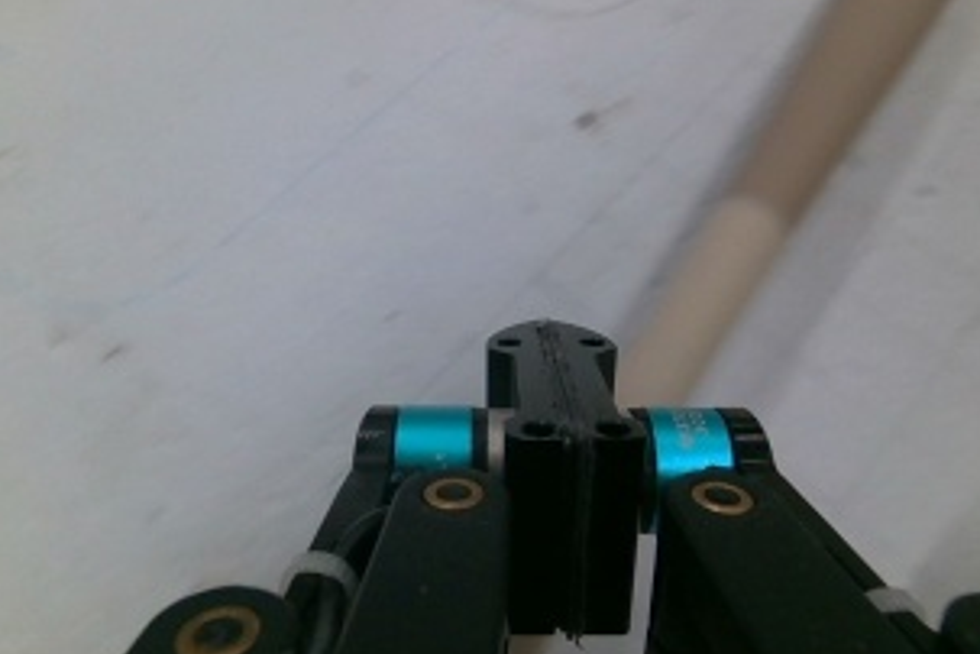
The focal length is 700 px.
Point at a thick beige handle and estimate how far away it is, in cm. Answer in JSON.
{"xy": [887, 1], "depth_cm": 17.1}
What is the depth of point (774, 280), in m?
0.14
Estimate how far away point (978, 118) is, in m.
0.16
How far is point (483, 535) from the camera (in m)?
0.06
